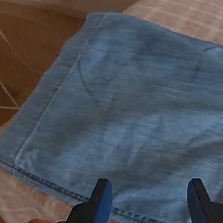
<question>Is the surface at column 220, row 172 further away from the camera than the surface at column 142, row 109? Write 1 for yes and 0 for no.</question>
<answer>0</answer>
<question>in the picture how much farther away the surface at column 207, row 34 is than the surface at column 33, row 145
In cm, please.</question>
<answer>7.8 centimetres</answer>
<question>Guess how far the surface at column 110, row 91 is from the lens. In cm, please.</question>
<answer>22.9 centimetres</answer>
<question>Checking: how far is the surface at column 185, row 96 from my camera right now (cm)?</question>
<answer>21.8 centimetres</answer>
<question>How far does the camera sit from the surface at column 119, row 104 (cm)?</question>
<answer>21.9 centimetres</answer>
<question>Could you work out the distance between the surface at column 185, row 96 and the surface at column 110, row 91 (cm)?</question>
<answer>7.5 centimetres</answer>
